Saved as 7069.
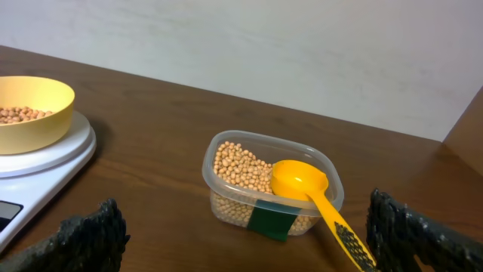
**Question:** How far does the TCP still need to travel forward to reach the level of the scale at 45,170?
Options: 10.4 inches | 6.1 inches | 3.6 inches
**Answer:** 6.1 inches

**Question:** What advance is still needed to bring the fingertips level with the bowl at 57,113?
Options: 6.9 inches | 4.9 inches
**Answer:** 6.9 inches

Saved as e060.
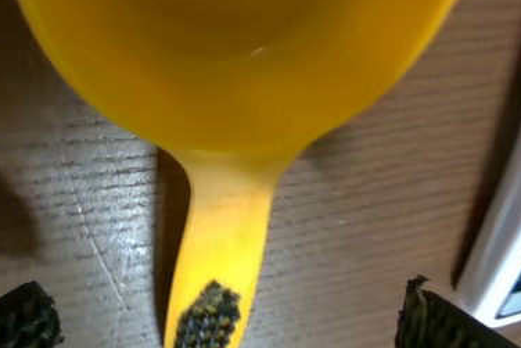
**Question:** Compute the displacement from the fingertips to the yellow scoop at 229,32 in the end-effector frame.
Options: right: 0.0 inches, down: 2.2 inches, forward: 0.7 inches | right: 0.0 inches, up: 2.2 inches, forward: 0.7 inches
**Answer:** right: 0.0 inches, up: 2.2 inches, forward: 0.7 inches

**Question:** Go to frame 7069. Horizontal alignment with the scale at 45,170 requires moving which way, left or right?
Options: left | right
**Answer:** left

